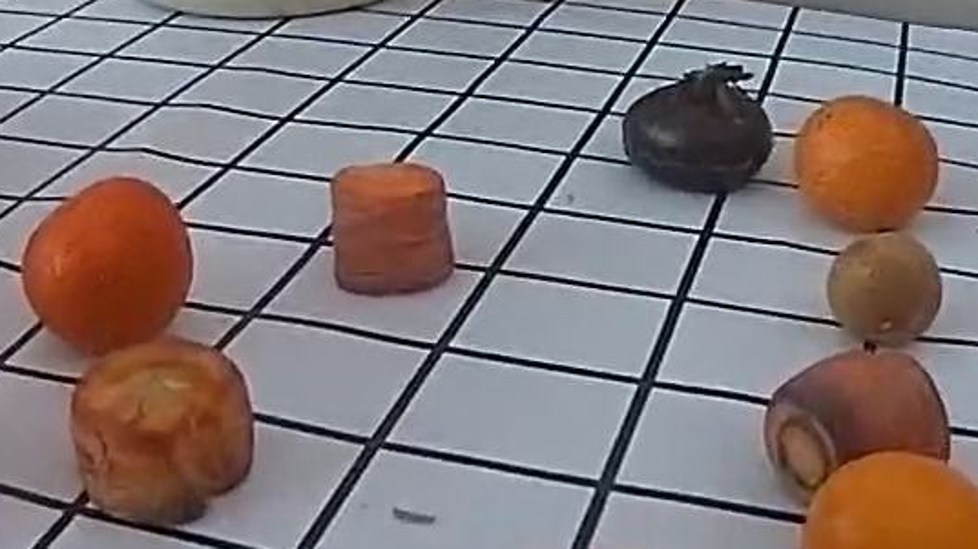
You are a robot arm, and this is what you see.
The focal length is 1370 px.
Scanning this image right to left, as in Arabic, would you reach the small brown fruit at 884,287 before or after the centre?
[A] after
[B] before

[B] before

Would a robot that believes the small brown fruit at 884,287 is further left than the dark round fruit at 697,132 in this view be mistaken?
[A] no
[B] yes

[B] yes

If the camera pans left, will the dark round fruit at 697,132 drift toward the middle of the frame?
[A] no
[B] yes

[A] no

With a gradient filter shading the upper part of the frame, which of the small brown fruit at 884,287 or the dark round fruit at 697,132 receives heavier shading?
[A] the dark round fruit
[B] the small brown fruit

[A] the dark round fruit

